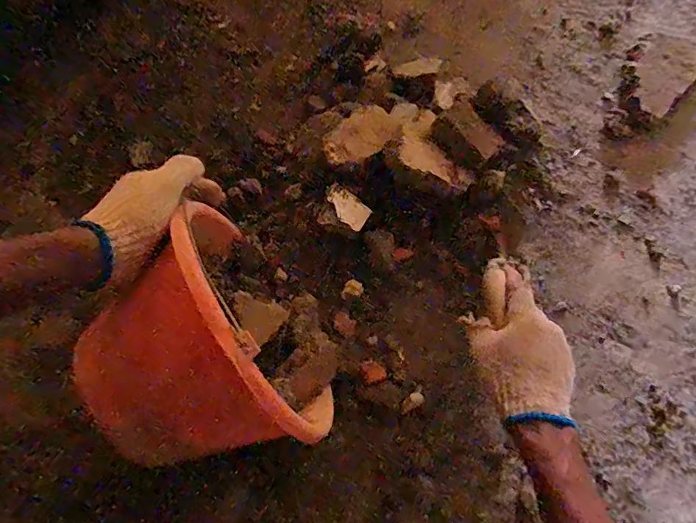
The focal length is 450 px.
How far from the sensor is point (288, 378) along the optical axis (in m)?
0.469

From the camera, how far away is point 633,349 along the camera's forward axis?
56.8cm

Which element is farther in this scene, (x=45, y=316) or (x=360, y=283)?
(x=360, y=283)

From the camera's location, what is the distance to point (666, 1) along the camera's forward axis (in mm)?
733

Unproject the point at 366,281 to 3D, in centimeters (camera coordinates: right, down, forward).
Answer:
(2.3, 2.4, 55.8)

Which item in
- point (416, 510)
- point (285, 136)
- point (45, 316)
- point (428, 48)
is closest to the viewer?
point (45, 316)

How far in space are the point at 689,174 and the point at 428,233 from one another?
400 millimetres

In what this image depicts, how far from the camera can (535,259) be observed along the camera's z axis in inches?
23.46

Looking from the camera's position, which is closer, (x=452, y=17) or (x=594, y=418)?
(x=594, y=418)

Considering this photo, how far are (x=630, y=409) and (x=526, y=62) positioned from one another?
19.98 inches

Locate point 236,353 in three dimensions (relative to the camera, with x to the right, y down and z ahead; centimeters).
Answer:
(-8.2, 6.8, 33.2)

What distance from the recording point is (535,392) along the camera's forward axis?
1.335ft

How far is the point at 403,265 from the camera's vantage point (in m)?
0.560

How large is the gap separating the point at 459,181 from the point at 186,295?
1.112ft

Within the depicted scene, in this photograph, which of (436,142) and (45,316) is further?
(436,142)

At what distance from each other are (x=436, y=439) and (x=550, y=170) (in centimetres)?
39.4

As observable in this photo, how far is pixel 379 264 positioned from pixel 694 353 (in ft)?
1.350

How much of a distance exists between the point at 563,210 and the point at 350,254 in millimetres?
306

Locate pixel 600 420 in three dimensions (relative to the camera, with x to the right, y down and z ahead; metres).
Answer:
(0.304, 0.192, 0.545)

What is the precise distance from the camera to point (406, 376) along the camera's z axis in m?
0.543

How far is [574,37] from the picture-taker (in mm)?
702

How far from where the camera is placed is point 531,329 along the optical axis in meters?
0.446

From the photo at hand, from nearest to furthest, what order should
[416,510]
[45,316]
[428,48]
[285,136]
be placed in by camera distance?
[45,316] < [416,510] < [285,136] < [428,48]
